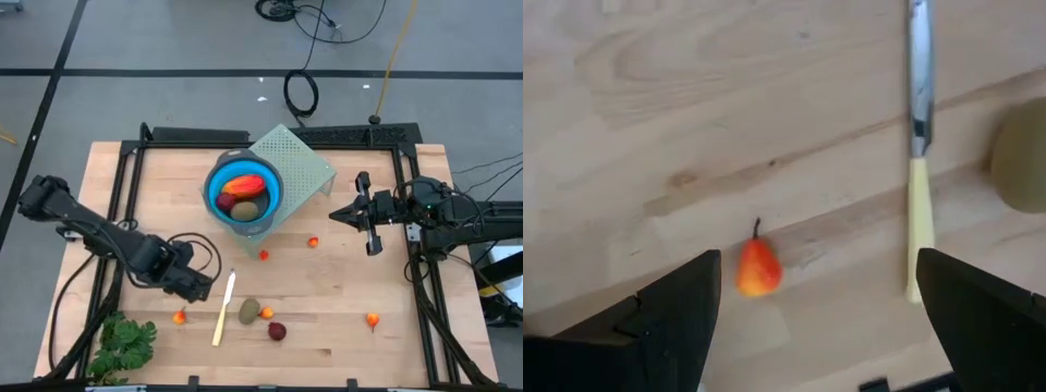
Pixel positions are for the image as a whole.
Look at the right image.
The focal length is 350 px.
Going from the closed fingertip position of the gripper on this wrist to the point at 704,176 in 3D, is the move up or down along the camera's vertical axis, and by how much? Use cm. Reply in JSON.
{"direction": "up", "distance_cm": 3.2}

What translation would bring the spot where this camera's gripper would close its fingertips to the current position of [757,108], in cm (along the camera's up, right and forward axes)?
(7.2, -2.7, 10.1)

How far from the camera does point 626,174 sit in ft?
0.70

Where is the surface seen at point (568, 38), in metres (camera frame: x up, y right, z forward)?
(0.084, -0.115, 0.187)

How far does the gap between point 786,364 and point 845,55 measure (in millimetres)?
231

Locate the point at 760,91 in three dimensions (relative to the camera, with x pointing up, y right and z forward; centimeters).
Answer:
(6.2, -1.4, 20.8)

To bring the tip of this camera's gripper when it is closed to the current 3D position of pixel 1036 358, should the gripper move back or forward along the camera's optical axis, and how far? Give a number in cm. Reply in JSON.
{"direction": "back", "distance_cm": 4.8}

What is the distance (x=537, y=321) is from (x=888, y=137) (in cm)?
26.7

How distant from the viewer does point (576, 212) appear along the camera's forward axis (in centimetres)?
21.8

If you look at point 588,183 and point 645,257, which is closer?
point 588,183

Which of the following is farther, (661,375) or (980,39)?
(980,39)

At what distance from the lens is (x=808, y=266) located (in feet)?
0.82

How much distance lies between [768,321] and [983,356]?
0.20 meters

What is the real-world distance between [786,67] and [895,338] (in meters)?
0.22

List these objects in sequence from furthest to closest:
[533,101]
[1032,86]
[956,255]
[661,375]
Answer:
[956,255]
[1032,86]
[533,101]
[661,375]

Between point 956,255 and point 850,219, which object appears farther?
point 956,255

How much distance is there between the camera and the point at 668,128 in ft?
0.68

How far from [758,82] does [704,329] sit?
0.15 metres

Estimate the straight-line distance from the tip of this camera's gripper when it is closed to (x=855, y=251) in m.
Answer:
0.15

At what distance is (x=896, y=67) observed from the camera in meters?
0.21

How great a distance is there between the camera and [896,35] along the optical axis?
206 millimetres

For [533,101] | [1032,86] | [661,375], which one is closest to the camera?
[661,375]

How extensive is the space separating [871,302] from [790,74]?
17.6 centimetres

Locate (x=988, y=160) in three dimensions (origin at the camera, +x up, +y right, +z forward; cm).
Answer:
(2.4, 14.0, 24.0)

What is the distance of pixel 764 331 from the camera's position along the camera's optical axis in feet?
0.87

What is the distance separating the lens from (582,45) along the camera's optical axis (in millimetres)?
189

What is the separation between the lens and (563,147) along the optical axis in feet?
0.67
